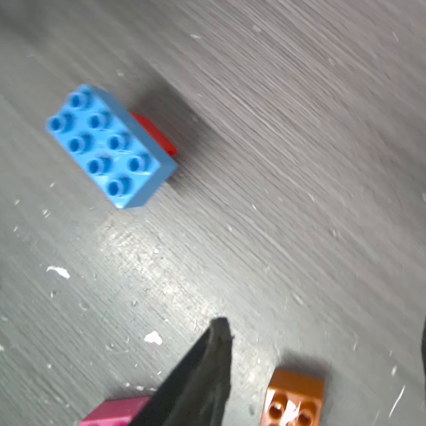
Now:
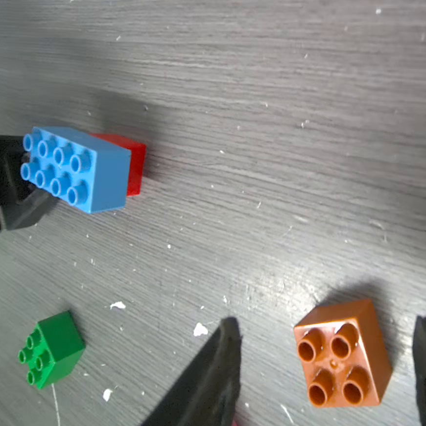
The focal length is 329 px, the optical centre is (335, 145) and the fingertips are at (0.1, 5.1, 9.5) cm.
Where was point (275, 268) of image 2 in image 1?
[257, 323]
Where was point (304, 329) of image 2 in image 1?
[274, 391]
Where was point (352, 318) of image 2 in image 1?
[316, 399]
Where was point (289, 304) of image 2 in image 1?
[255, 356]
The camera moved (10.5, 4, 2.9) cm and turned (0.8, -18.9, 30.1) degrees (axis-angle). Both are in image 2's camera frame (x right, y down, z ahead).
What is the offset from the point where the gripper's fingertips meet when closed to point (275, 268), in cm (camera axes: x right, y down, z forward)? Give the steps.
Match in image 1: (257, 323)
Lens distortion: small
Without the rotation = (257, 323) rotated by (-0.8, 18.9, -30.1) degrees = (466, 320)
Shift in x = 466 - 275 = 191 px
Pixels from centre = 466 - 335 = 131 px
Depth = (focal length · move right - pixels from centre · move ahead) / shift = (329 · 10.5 - 131 · 2.9) / 191 = (3454.5 - 379.9) / 191 = 3074.6 / 191 = 16.1 cm
Right of the camera ≈ -2.9 cm
Down from the camera ≈ 5.6 cm
From the fingertips = (right, down, depth) - fingertips = (-2.9, 5.6, 16.1) - (0.1, 5.1, 9.5) = (-3.0, 0.5, 6.6) cm
Between the fingers? no
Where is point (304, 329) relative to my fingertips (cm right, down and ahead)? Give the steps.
Match in image 1: (274, 391)
Lens distortion: small
Without the rotation = (274, 391) rotated by (-0.8, 18.9, -30.1) degrees = (522, 381)
Shift in x = 522 - 304 = 218 px
Pixels from centre = 522 - 335 = 187 px
Depth = (focal length · move right - pixels from centre · move ahead) / shift = (329 · 10.5 - 187 · 2.9) / 218 = (3454.5 - 542.3) / 218 = 2912.2 / 218 = 13.4 cm
Right of the camera ≈ -1.2 cm
Down from the camera ≈ 7.0 cm
From the fingertips = (right, down, depth) - fingertips = (-1.2, 7.0, 13.4) - (0.1, 5.1, 9.5) = (-1.3, 1.9, 3.9) cm
Between the fingers? no
